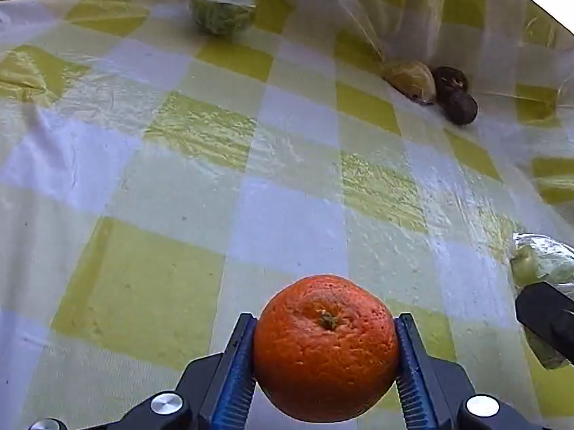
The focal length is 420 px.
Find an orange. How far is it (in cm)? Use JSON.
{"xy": [323, 338], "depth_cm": 10.1}
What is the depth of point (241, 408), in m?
0.092
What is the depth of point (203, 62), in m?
0.280
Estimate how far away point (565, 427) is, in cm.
18.7
